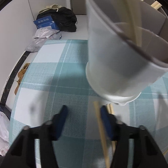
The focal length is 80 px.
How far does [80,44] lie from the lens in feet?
0.634

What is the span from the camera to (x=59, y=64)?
0.160 metres

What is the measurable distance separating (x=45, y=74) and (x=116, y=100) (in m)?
0.140

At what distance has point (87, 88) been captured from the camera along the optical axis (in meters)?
0.135

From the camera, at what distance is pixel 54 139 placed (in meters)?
0.061

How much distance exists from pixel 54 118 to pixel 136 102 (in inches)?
5.45

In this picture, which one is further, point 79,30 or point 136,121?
point 79,30

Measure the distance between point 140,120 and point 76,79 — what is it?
0.466 ft

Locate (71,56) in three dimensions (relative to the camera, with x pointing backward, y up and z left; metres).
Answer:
(-0.171, 0.062, 0.029)

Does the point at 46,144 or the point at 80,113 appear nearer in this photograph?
the point at 46,144

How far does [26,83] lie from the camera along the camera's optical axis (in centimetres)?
13.8

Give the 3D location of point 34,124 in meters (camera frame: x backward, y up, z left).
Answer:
(-0.102, -0.067, 0.083)

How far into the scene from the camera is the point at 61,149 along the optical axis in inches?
3.38

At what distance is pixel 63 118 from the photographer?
0.307 feet

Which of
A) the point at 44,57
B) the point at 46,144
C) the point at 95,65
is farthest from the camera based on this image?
the point at 44,57

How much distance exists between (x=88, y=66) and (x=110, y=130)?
9.8cm

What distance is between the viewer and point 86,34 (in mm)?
958
